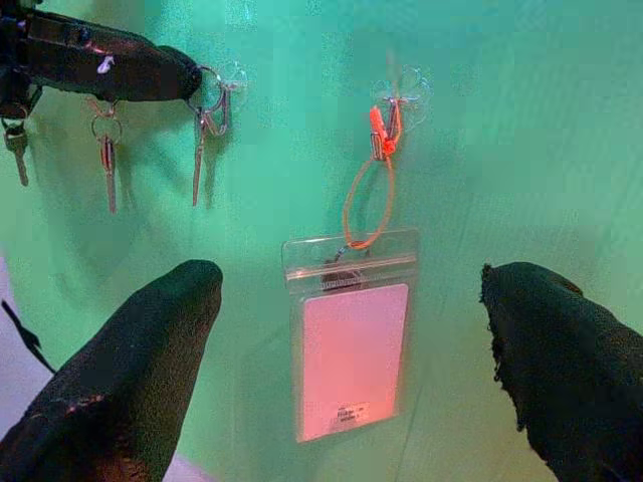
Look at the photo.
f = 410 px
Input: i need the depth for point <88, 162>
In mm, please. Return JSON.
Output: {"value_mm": 270}
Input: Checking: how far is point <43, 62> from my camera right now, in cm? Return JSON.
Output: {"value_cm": 17.3}
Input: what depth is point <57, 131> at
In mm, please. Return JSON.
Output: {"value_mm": 275}
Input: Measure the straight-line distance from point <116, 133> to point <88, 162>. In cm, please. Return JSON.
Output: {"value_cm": 4.0}
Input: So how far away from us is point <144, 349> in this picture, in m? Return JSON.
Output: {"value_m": 0.066}
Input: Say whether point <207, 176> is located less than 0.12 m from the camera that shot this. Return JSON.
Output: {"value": false}
